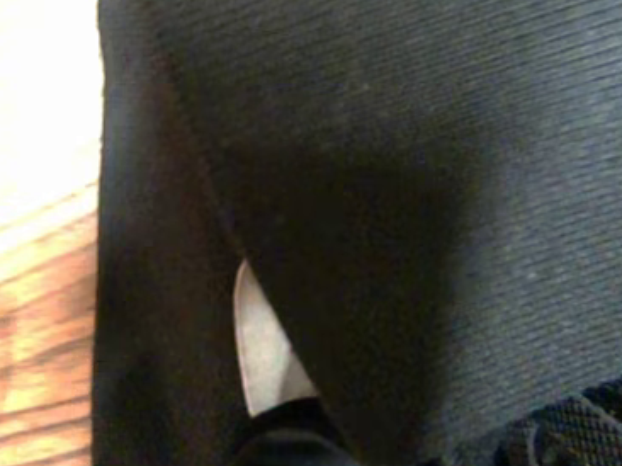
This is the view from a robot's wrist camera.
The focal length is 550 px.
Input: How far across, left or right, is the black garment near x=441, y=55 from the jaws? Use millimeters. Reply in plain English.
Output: The left/right displacement of the black garment near x=441, y=55 relative to the tool tip is 36 mm to the right.
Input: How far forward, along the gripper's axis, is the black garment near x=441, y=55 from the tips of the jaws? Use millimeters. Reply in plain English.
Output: The approach-axis offset between the TCP and the black garment near x=441, y=55 is 23 mm.
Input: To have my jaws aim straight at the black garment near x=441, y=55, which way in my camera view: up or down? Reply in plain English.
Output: To line up on the black garment near x=441, y=55, the camera view shows the gripper should go up.
